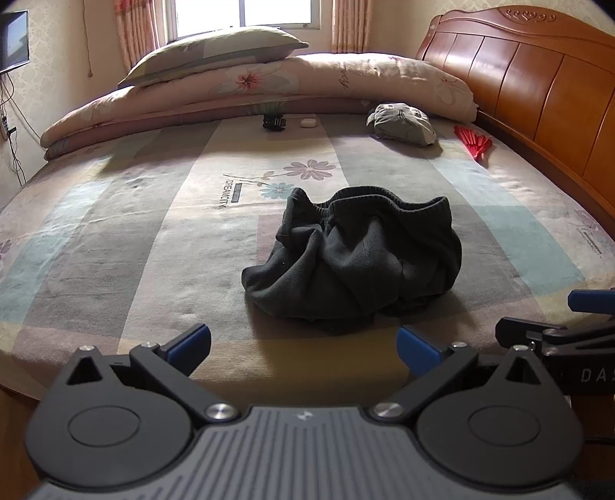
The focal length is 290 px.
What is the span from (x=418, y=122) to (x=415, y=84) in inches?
12.66

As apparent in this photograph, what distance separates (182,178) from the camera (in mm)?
590

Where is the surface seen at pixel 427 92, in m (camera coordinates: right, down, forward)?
(0.461, -0.629, 0.873)

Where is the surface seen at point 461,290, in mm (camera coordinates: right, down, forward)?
(216, 43, 350)

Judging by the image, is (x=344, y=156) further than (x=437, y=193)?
Yes

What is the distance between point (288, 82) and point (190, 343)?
0.959m

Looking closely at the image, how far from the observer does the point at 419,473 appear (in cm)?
3.9

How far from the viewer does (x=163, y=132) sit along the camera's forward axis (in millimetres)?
870

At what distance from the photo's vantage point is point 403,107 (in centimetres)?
74.3

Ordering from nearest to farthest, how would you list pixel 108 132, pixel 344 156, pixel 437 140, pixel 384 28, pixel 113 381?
pixel 113 381
pixel 344 156
pixel 437 140
pixel 108 132
pixel 384 28

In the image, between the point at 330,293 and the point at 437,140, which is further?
the point at 437,140

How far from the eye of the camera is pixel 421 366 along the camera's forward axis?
110 millimetres

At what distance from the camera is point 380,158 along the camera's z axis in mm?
650

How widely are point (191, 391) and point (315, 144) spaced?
740mm

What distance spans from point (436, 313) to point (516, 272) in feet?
0.630

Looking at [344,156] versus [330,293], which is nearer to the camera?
[330,293]

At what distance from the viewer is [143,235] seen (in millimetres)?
437

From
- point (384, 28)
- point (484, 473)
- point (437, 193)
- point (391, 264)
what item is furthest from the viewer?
point (384, 28)

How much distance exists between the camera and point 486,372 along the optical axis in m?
0.077

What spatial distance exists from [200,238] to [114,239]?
0.583 ft

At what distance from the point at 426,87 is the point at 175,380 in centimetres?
116.6

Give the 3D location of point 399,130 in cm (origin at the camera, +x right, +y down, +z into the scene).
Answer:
(26.6, -36.0, 71.1)

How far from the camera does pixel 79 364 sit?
68 mm
